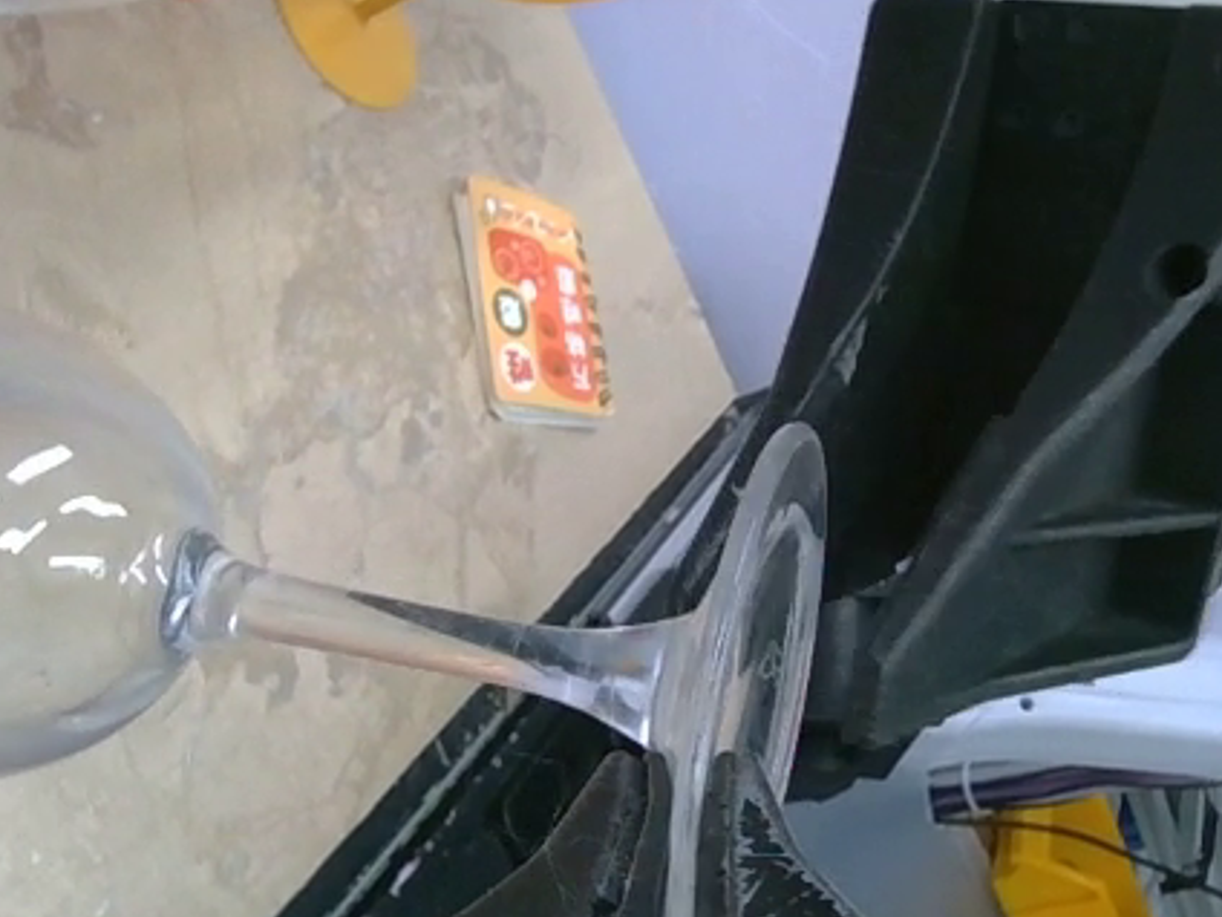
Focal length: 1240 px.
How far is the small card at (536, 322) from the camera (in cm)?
57.9
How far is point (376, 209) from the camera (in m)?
0.506
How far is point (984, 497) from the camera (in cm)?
16.4
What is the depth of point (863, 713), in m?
0.158
